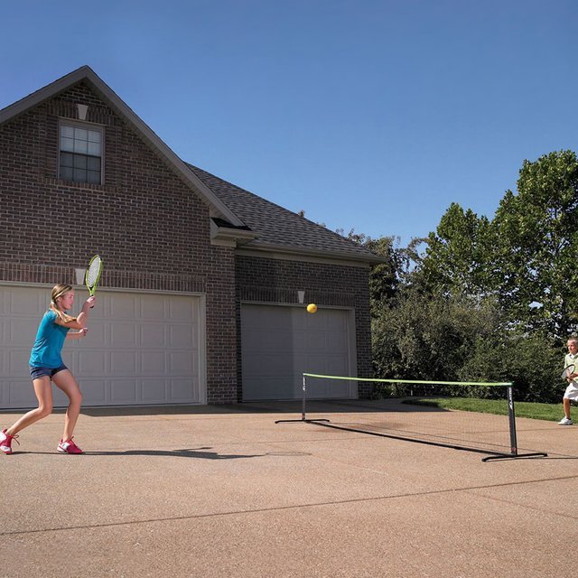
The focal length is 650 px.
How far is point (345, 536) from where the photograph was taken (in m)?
4.50

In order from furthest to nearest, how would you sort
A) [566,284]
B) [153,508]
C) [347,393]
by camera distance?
[566,284]
[347,393]
[153,508]

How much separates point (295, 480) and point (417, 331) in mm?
16438

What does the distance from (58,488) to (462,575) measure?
3623 millimetres

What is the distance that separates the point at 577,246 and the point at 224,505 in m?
28.6

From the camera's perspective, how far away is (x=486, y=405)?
15180 mm

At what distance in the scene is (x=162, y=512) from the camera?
501 cm

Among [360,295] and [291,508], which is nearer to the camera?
[291,508]

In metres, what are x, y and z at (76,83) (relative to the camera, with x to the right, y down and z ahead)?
(-4.71, -4.55, 14.47)

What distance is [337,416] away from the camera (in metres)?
13.0

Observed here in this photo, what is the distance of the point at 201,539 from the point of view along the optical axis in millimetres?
4359

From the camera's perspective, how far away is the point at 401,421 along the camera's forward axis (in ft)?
40.9

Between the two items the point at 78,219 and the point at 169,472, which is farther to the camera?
the point at 78,219

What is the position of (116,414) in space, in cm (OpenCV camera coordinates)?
(-333, 243, 1259)

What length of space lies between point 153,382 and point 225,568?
11383 mm

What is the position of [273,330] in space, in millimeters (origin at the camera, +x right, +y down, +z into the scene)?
(-422, 1121, 17453)

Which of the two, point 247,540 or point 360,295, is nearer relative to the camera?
point 247,540

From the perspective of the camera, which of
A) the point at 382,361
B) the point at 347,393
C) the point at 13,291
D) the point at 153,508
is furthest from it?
the point at 382,361

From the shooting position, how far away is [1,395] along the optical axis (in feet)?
43.4

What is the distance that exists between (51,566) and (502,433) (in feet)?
28.4

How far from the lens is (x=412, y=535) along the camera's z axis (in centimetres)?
459

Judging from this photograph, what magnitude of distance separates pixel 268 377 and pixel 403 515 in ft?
40.2

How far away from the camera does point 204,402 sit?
15328 mm
